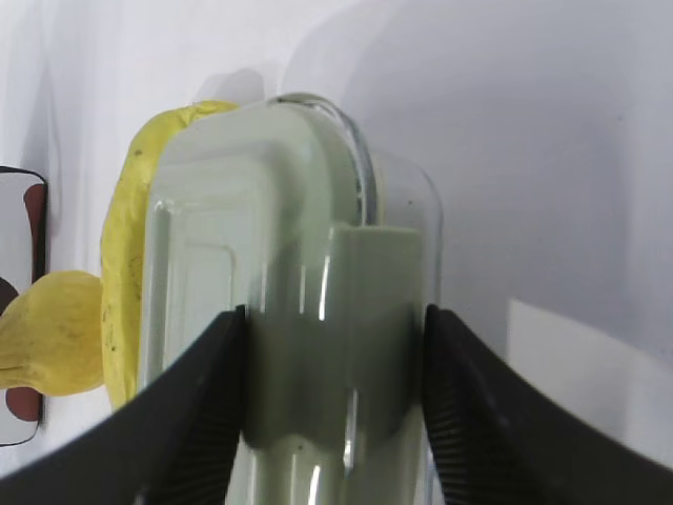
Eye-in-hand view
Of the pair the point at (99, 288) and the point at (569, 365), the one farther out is the point at (99, 288).
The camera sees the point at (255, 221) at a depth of 11.4 centimeters.
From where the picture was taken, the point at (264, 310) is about 10.9 centimeters away.
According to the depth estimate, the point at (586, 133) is 12.6 centimeters from the camera.
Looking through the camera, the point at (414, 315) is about 10.7 centimeters away.
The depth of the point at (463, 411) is 8.7 centimeters.
